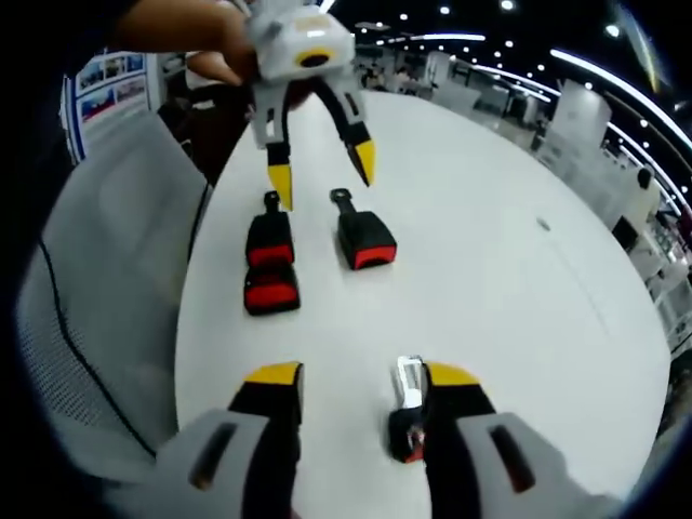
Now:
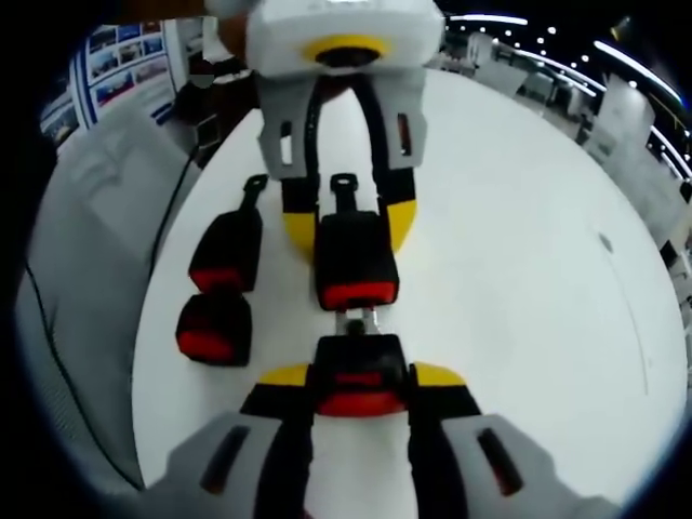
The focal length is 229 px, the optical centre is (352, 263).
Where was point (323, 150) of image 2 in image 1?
[317, 171]
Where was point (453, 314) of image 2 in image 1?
[428, 266]
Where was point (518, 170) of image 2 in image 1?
[465, 176]
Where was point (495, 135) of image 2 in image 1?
[447, 150]
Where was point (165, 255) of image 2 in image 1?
[200, 251]
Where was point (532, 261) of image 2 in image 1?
[478, 235]
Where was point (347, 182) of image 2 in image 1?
[343, 194]
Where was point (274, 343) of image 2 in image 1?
[317, 294]
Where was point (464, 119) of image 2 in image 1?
[421, 139]
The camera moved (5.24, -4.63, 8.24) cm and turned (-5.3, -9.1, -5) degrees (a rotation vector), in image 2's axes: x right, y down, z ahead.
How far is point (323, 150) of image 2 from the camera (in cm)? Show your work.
Same point in image 1: (317, 171)
Lens distortion: too large to triangulate
Estimated depth ~ 27.8 cm
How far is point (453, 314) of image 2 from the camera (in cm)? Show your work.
Same point in image 1: (428, 266)
Lens distortion: too large to triangulate
Estimated depth ~ 15.1 cm
